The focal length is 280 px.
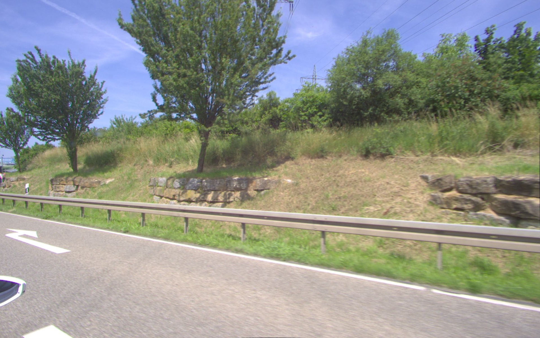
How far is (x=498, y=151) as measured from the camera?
7926 mm

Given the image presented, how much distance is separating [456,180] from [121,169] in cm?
1726

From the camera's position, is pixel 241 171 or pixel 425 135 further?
pixel 241 171

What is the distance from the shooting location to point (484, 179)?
6076mm

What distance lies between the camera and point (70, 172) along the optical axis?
58.3 ft

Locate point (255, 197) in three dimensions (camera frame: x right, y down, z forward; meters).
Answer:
(-0.51, 0.79, 9.69)

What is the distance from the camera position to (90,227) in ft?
28.7

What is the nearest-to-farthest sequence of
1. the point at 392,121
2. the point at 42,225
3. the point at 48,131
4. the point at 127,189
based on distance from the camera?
the point at 42,225 → the point at 392,121 → the point at 127,189 → the point at 48,131

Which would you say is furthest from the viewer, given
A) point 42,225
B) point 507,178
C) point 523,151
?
point 42,225

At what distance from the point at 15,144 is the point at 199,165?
23.4m

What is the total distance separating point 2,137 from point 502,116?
111 ft

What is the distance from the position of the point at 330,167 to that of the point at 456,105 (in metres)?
4.70

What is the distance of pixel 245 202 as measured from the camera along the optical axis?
9638 millimetres

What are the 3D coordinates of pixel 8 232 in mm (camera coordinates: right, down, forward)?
(-7467, 1596, 7879)

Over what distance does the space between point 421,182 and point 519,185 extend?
2.30 m

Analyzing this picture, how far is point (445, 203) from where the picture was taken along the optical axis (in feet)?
21.5

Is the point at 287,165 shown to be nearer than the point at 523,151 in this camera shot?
No

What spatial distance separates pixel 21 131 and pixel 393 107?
2987cm

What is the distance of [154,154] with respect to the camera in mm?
16367

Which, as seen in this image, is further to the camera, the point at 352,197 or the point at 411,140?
the point at 411,140

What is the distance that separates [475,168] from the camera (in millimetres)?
7118

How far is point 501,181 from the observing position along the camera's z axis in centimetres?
575

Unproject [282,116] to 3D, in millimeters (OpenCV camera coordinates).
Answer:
(646, -3033, 15143)
